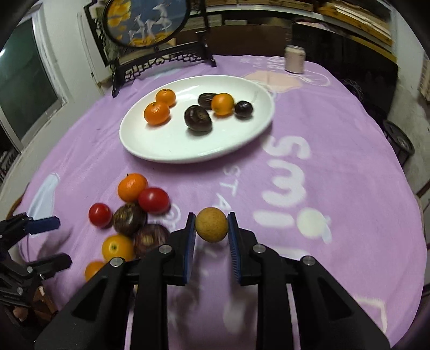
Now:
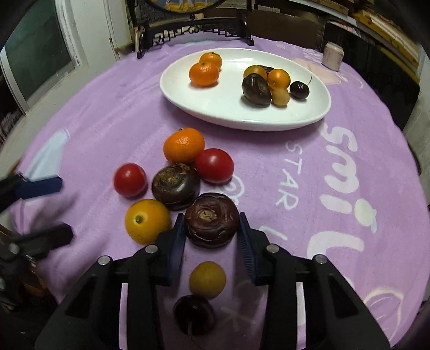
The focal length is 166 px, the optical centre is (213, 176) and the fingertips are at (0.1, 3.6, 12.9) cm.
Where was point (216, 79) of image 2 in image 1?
[168, 115]
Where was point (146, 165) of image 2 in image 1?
[112, 202]
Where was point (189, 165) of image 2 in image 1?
[135, 203]
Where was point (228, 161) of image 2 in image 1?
[163, 196]
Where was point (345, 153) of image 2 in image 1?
[292, 164]
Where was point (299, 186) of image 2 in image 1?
[231, 207]
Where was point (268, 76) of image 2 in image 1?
[211, 103]
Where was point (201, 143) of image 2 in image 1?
[143, 184]
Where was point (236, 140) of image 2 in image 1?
[179, 173]
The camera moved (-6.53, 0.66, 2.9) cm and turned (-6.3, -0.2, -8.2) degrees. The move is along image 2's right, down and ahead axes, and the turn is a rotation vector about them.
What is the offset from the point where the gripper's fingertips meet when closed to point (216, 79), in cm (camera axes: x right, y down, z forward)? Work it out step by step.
In image 1: (168, 115)
Lens distortion: too large to triangulate
Depth ≈ 21.9 cm
Right of the camera ≈ 0.5 cm
Down from the camera ≈ -14.4 cm
From the fingertips = (right, down, depth) − fingertips = (0.5, -14.4, 21.9) − (0.1, 3.6, 12.9) = (0.4, -18.0, 9.0) cm
Is that point where the fingertips would close? no
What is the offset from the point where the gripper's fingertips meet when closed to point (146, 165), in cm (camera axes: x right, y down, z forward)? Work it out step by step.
In image 1: (112, 202)
Lens distortion: too large to triangulate
Depth ≈ 16.2 cm
Right of the camera ≈ -7.0 cm
Down from the camera ≈ -1.1 cm
From the fingertips = (right, down, depth) − fingertips = (-7.0, -1.1, 16.2) − (0.1, 3.6, 12.9) = (-7.1, -4.7, 3.3) cm
Is that point where the fingertips would close? no
